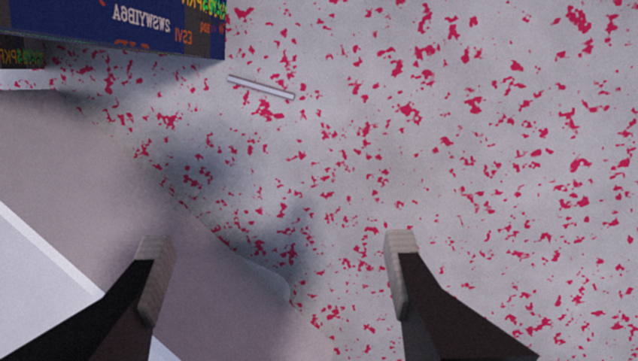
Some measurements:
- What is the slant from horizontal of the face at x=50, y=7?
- 90°
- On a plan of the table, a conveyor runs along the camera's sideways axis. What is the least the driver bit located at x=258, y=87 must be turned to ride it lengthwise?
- 16°
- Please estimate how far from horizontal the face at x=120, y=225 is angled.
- 90°
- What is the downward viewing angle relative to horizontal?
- 74°
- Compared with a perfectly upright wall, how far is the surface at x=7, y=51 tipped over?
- 21°
